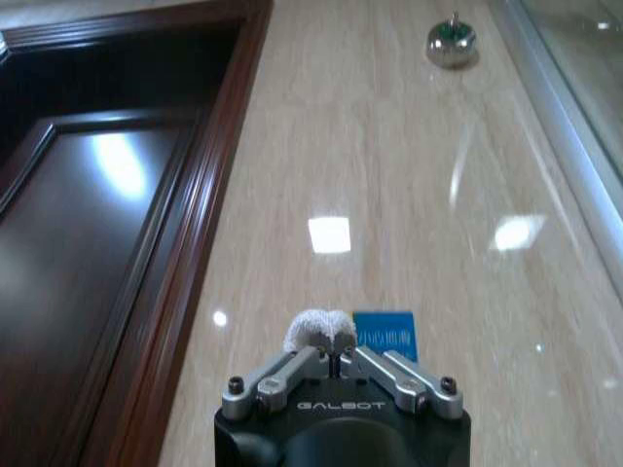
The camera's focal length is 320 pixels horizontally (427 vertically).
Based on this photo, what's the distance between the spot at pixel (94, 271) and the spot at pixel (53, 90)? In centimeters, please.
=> 58.1
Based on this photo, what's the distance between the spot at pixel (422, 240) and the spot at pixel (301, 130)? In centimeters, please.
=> 26.6
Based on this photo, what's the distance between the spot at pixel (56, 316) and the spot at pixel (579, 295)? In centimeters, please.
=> 80.3
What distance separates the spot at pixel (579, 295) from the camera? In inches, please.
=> 14.2
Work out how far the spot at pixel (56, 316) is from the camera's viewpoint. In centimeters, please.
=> 56.0
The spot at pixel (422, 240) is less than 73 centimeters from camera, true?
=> Yes
